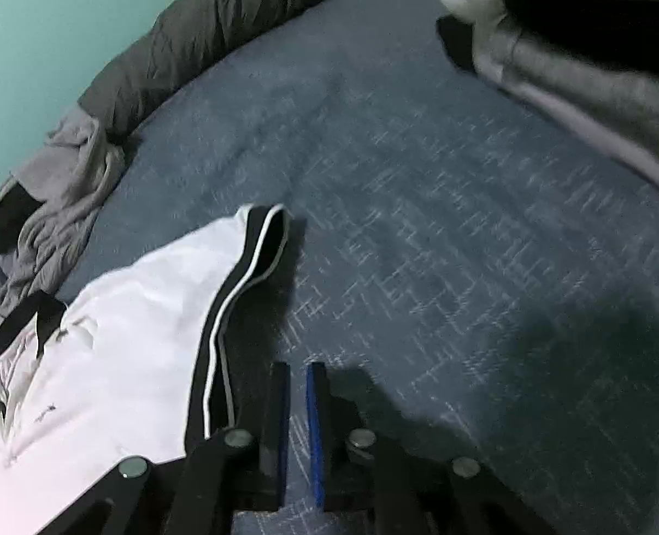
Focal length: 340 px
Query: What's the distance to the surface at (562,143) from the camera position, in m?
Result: Estimated at 0.144 meters.
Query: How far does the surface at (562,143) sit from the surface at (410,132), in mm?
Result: I'd say 101 millimeters.
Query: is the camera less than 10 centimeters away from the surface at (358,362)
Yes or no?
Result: no
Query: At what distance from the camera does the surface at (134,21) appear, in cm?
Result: 71.2 centimeters from the camera.
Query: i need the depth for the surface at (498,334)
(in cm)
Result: It's about 11.8 centimeters away.
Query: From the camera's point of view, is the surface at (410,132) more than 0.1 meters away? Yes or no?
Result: yes
